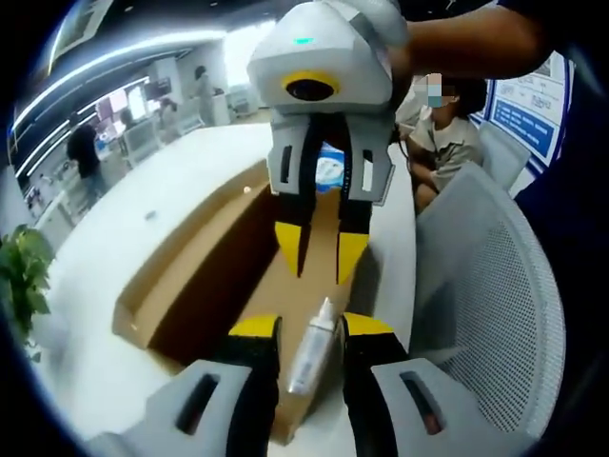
Seen from the camera, the spot at pixel column 244, row 294 lies at a depth of 25.4 cm.
In this photo, of the spot at pixel column 214, row 181 and the spot at pixel column 405, row 333, the one closer to the camera is the spot at pixel column 405, row 333.
Measured from the camera, the closer of the spot at pixel column 365, row 118 and the spot at pixel column 253, row 275 is the spot at pixel column 365, row 118.
The distance between the lens and the spot at pixel column 219, row 367 is 5.3 cm.
The distance from the spot at pixel column 365, row 118 to the spot at pixel column 244, row 294 is 25.1 cm.
Going straight from the spot at pixel column 219, row 367 to the spot at pixel column 405, row 333 covers 23.3 cm.
The Euclidean distance from the spot at pixel column 214, row 181 to the spot at pixel column 404, row 76 measures 50.8 cm.
